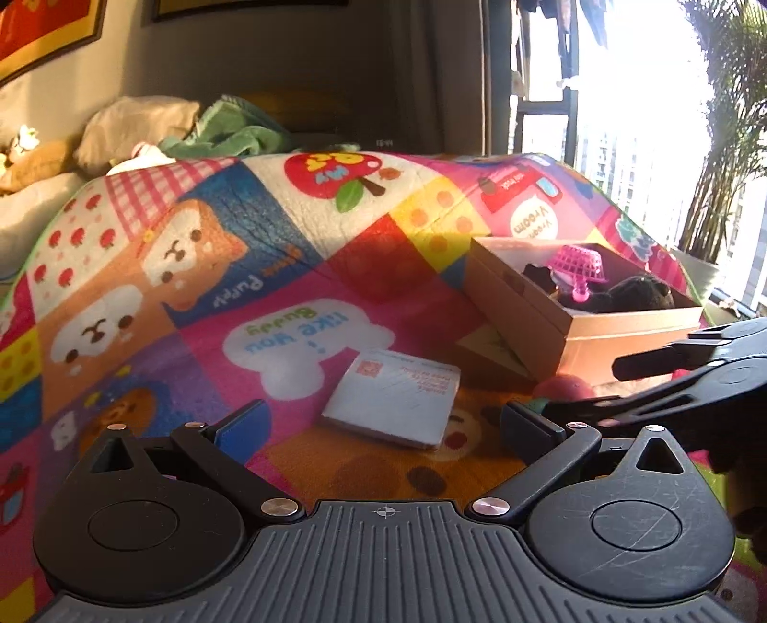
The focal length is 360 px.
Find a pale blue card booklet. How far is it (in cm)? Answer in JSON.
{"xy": [398, 403], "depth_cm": 23.4}
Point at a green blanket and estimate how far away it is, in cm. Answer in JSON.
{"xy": [235, 132], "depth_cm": 75.6}
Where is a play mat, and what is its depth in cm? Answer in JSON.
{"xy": [288, 269], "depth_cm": 41.4}
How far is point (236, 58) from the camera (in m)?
0.81
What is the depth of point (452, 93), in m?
0.70
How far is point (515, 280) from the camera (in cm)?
29.8
